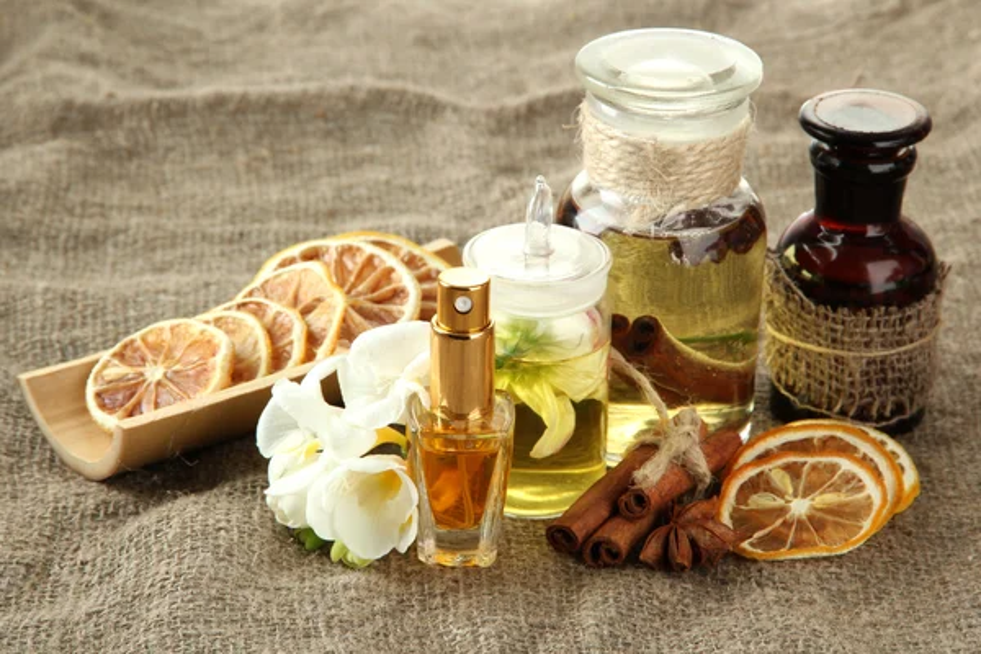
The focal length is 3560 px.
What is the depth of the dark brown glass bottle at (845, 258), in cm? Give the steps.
Endpoints: (879, 90), (840, 418)
Physical span: about 10.5 cm
Apparent span = sqrt((879 - 840)^2 + (418 - 90)^2) = 330 px
Depth = focal length * physical span / apparent span = 3560 * 10.5 / 330 = 113.3 cm
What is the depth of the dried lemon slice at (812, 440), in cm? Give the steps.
Endpoints: (745, 445), (918, 494)
Physical span: about 5.6 cm
Apparent span = sqrt((918 - 745)^2 + (494 - 445)^2) = 180 px
Depth = focal length * physical span / apparent span = 3560 * 5.6 / 180 = 110.8 cm
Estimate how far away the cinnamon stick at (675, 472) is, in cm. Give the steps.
Endpoints: (620, 514), (706, 432)
Physical span: about 3.6 cm
Apparent span = sqrt((706 - 620)^2 + (514 - 432)^2) = 119 px
Depth = focal length * physical span / apparent span = 3560 * 3.6 / 119 = 107.7 cm
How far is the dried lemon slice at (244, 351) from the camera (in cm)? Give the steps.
Endpoints: (221, 309), (259, 378)
Physical span: about 2.5 cm
Apparent span = sqrt((259 - 221)^2 + (378 - 309)^2) = 79 px
Depth = focal length * physical span / apparent span = 3560 * 2.5 / 79 = 112.7 cm
